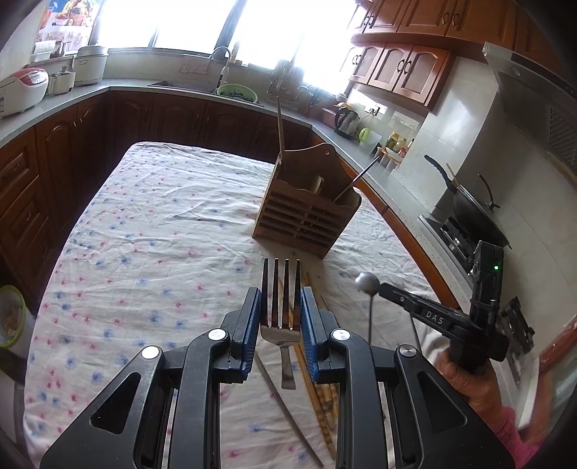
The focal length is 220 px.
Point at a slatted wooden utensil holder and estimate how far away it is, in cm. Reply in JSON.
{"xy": [299, 214], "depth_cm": 35.8}
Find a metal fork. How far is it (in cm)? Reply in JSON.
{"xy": [283, 336], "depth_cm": 11.5}
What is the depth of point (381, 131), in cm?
147.8
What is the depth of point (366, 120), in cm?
163.7
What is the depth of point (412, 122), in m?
1.19
